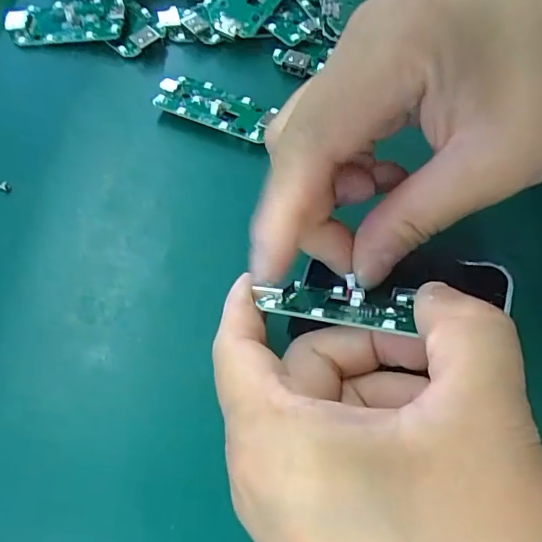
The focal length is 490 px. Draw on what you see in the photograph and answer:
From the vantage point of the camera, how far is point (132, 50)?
10.28 inches

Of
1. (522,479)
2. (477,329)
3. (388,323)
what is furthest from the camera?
(388,323)

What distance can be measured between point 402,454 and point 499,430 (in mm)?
20

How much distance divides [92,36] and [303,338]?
0.208m

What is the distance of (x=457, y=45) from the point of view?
12.5 centimetres

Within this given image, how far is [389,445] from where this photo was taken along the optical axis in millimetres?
102

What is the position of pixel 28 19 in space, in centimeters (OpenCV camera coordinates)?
(-13.3, -13.8, 27.0)

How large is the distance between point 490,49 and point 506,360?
79 millimetres

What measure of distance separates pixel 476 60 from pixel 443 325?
0.225 ft

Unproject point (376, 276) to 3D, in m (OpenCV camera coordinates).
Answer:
(0.035, 0.002, 0.162)

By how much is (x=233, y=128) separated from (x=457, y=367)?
16.4 cm

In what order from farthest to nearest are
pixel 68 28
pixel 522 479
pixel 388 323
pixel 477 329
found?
pixel 68 28 > pixel 388 323 > pixel 477 329 > pixel 522 479

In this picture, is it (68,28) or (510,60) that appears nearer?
(510,60)

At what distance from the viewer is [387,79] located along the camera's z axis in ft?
0.422

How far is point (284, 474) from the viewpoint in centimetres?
10.3

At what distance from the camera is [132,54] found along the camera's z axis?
262mm

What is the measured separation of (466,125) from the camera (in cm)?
13.8

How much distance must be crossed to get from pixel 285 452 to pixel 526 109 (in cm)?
11.0

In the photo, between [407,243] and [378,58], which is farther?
[407,243]

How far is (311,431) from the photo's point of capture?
10.8 cm

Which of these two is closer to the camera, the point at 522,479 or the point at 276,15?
the point at 522,479

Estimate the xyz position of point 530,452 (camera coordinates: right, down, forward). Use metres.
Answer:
(0.051, 0.036, 0.097)

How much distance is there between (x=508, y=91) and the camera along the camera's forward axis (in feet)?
0.432
